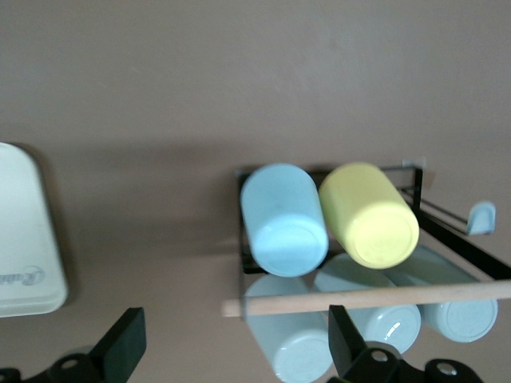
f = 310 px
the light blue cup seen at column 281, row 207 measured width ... 0.059 m.
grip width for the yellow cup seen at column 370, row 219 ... 0.058 m.
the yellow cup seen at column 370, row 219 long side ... 0.096 m.
